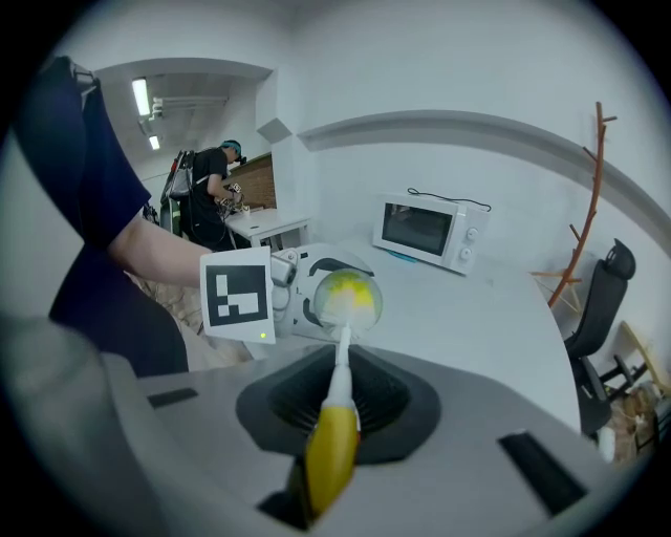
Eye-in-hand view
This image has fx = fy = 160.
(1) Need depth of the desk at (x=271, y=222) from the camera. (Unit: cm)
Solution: Roughly 123.8 cm.
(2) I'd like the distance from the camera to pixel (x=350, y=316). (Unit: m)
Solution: Roughly 0.153 m from the viewpoint.
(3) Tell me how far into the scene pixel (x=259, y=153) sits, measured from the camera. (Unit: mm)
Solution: 1801 mm from the camera.
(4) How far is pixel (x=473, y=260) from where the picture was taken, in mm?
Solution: I'd estimate 466 mm.
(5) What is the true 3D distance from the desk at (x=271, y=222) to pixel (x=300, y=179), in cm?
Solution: Roughly 47.8 cm in a straight line.
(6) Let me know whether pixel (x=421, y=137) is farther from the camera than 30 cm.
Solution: Yes
